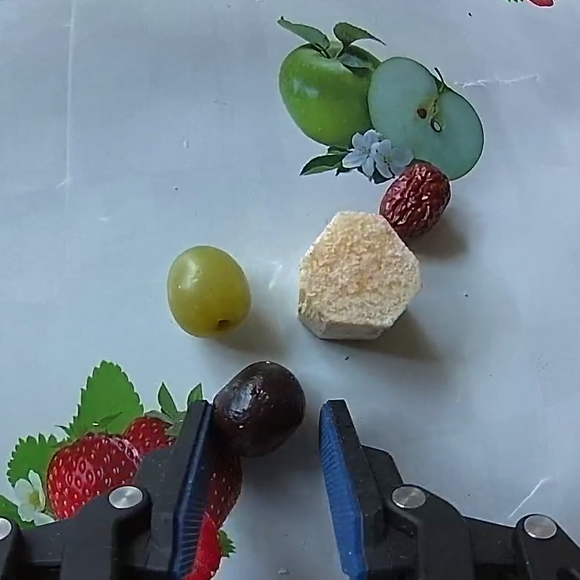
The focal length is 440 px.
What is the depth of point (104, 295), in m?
0.136
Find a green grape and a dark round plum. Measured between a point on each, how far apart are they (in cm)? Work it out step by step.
Green grape: at (209, 299), depth ≈ 12.2 cm
Dark round plum: at (258, 410), depth ≈ 11.2 cm
Difference in the image plane ≈ 3.1 cm
Depth difference = 12.2 - 11.2 = 1.0 cm
Distance = √(difference in the image plane² + depth difference²) = √(3.1² + 1.0²) = 3.3 cm
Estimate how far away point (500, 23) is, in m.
0.193
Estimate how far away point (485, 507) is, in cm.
12.2
